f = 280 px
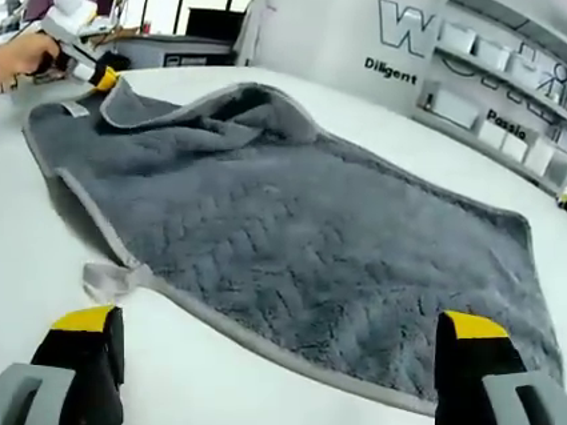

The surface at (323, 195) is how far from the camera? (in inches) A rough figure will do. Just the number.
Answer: 11
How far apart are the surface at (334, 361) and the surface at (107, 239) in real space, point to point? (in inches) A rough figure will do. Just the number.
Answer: 6
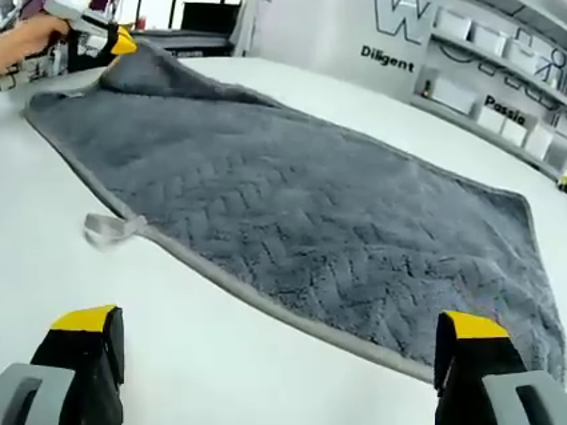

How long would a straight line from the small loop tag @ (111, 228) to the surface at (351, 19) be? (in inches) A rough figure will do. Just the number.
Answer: 111
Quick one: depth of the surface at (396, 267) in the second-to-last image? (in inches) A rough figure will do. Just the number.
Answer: 8
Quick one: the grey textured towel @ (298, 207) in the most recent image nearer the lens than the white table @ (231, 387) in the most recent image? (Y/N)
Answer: N
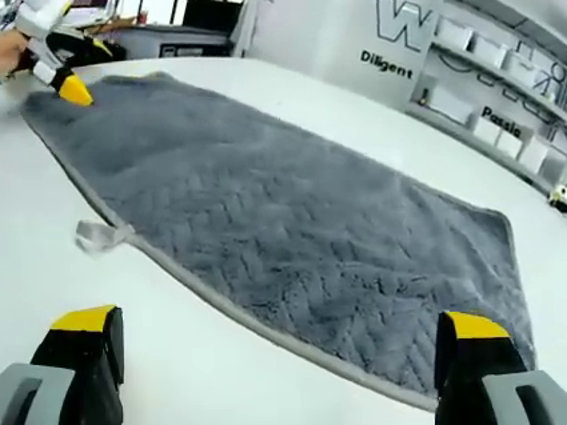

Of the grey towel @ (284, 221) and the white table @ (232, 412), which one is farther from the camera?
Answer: grey towel
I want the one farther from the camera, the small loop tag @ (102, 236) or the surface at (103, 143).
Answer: surface at (103, 143)
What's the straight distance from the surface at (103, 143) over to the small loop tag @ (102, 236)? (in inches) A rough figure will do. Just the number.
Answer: 6
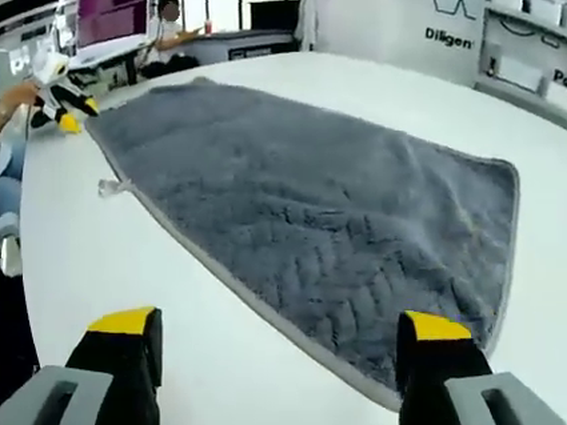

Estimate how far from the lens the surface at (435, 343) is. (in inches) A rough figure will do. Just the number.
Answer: 3
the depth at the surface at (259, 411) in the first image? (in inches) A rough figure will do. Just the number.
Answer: 4
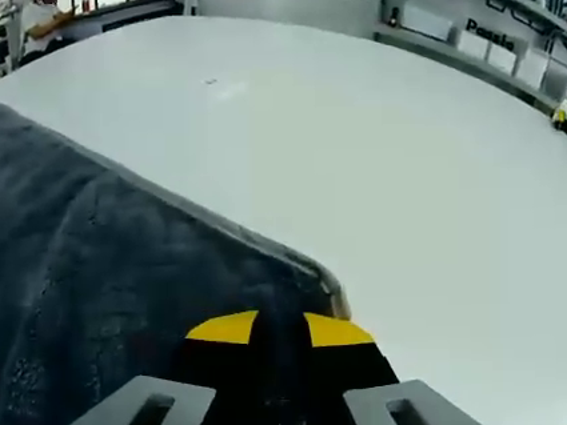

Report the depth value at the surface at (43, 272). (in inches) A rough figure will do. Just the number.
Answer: 4
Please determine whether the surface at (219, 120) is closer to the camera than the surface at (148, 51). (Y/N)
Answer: Y
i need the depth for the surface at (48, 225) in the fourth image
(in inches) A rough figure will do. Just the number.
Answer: 9
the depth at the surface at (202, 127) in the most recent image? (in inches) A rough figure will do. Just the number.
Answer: 9
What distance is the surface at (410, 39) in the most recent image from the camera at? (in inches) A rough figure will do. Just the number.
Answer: 60
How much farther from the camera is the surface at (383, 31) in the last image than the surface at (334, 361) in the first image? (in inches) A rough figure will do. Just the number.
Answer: 55
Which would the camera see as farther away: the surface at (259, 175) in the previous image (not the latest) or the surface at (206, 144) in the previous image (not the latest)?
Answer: surface at (206, 144) in the previous image (not the latest)
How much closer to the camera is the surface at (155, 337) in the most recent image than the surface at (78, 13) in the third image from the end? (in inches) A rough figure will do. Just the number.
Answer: 11
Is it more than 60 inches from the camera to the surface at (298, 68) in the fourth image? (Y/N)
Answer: N
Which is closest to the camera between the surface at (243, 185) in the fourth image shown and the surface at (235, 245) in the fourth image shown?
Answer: surface at (235, 245) in the fourth image shown
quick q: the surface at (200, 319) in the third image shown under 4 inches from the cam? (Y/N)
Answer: N
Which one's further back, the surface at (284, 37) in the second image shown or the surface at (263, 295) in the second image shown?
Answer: surface at (284, 37) in the second image shown
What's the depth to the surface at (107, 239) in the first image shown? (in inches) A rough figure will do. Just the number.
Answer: 6
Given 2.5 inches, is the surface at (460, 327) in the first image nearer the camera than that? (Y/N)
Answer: N
